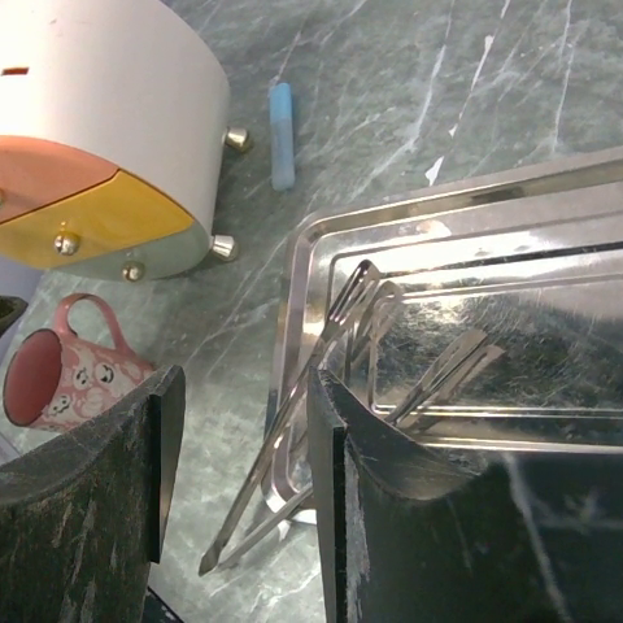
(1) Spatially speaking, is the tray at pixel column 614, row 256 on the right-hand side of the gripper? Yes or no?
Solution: Yes
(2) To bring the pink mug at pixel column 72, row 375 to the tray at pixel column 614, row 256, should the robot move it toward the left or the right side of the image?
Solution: Right
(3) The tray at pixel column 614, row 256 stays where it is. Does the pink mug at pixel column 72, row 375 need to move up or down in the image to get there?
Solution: Up
